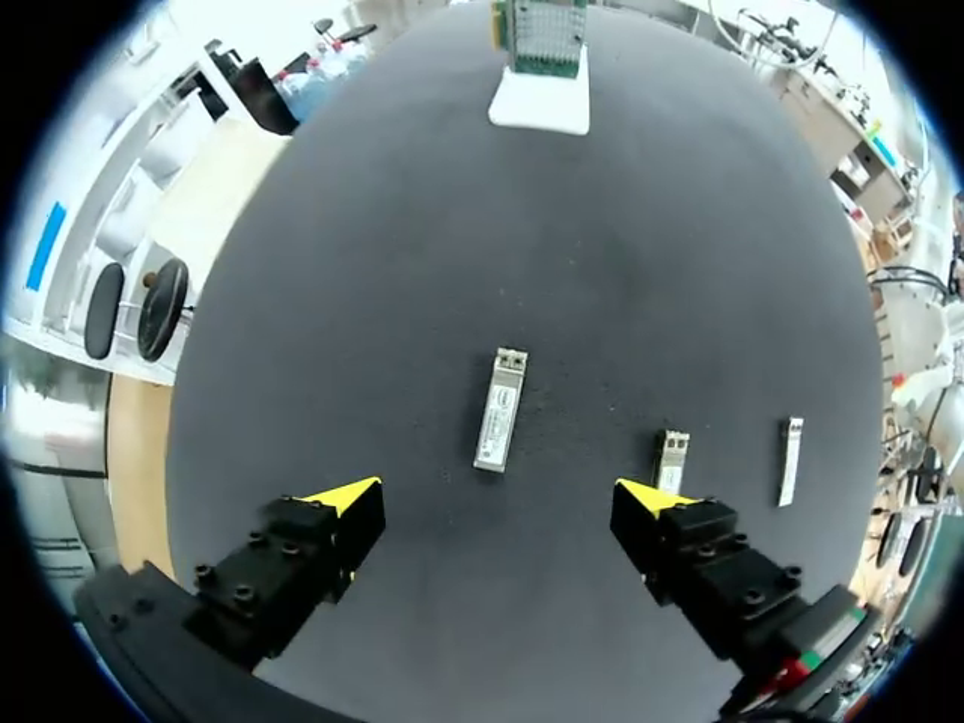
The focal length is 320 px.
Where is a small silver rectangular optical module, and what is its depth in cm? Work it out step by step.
Position in the image: (509, 362)
Edge pixels: (488, 470), (513, 349)
Apparent size = √((513 − 488)² + (470 − 349)²) = 124 px
Real size ≈ 5.8 cm
Depth = focal length × real size ÷ apparent size = 320 × 5.8 ÷ 124 = 15.0 cm
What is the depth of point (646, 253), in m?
0.17
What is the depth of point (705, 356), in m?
0.15
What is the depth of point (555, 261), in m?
0.17
